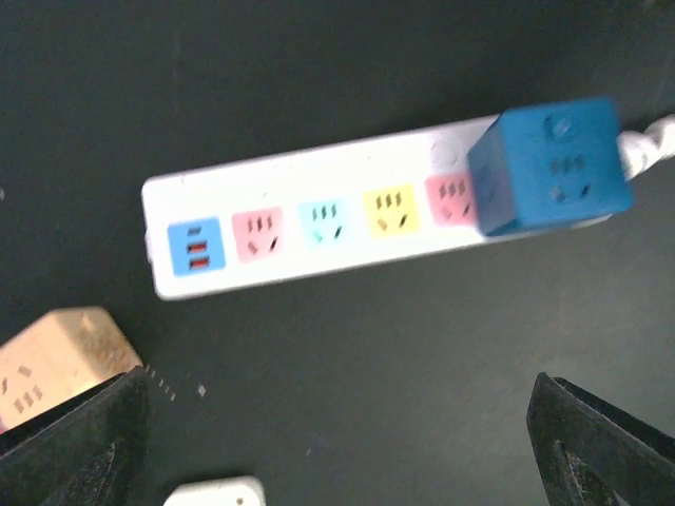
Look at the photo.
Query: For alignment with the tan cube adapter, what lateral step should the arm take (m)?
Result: 0.153 metres to the left.
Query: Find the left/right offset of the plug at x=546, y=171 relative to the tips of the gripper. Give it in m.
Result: 0.101 metres to the right.
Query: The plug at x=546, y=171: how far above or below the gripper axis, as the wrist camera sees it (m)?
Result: 0.021 metres up.
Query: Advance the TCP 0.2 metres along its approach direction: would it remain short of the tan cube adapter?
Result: No.
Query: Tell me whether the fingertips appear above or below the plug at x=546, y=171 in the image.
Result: Below.
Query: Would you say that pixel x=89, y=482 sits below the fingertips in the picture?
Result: Yes.
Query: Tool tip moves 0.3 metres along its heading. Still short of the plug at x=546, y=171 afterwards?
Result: No.
